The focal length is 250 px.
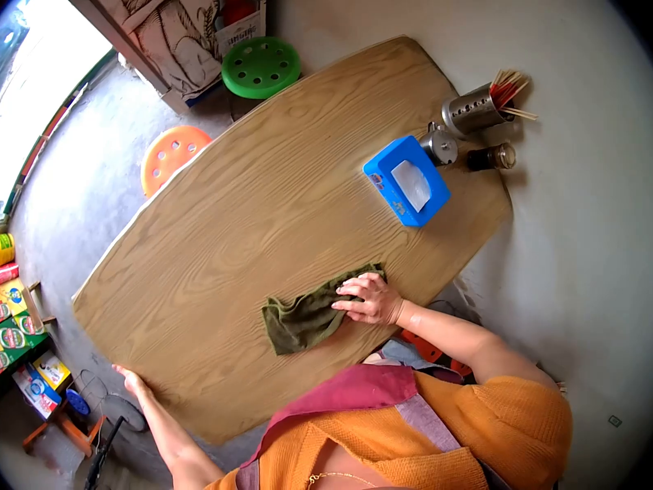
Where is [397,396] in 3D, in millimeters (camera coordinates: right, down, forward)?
(76, 158, 222)

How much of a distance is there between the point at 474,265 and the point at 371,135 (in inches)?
34.08

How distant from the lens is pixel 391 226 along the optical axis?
532mm

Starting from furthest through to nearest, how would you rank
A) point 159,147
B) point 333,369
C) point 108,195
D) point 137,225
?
point 108,195
point 159,147
point 333,369
point 137,225

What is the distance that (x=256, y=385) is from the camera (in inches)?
20.51

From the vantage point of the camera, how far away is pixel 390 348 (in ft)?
1.840

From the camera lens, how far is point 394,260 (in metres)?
0.541

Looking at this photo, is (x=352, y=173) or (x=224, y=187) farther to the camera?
(x=352, y=173)

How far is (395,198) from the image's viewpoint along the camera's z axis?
466mm

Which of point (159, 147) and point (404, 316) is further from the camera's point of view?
point (159, 147)

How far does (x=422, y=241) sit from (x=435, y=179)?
0.501ft

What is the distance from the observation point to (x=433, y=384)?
24.2 centimetres

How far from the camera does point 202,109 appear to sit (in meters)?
0.982

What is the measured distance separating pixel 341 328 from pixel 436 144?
0.447 m

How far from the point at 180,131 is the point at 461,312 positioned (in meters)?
1.773

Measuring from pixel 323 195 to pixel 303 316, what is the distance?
0.251 metres

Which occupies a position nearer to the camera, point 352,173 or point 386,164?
point 386,164

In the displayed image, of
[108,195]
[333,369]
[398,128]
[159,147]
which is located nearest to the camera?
[398,128]

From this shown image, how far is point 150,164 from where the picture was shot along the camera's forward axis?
2.134ft

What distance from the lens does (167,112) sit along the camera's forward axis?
0.946 metres

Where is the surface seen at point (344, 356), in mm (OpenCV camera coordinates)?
(46, 263, 555)

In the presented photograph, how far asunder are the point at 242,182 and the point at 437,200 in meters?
0.380

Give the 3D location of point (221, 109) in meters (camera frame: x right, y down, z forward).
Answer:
(-0.491, -0.652, 1.001)
